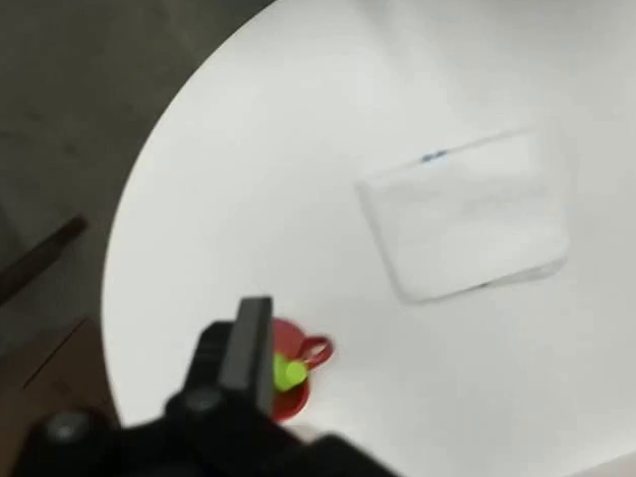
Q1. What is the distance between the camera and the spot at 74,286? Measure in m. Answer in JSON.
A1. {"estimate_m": 1.711}

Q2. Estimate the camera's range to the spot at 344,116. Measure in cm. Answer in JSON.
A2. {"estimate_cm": 72.5}

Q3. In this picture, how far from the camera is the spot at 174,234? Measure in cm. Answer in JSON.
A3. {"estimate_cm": 78.8}

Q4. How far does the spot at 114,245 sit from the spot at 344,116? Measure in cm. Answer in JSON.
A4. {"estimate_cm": 28.5}

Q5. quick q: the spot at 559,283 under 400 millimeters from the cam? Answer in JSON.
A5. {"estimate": false}

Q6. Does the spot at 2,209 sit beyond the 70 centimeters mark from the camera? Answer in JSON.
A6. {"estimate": true}

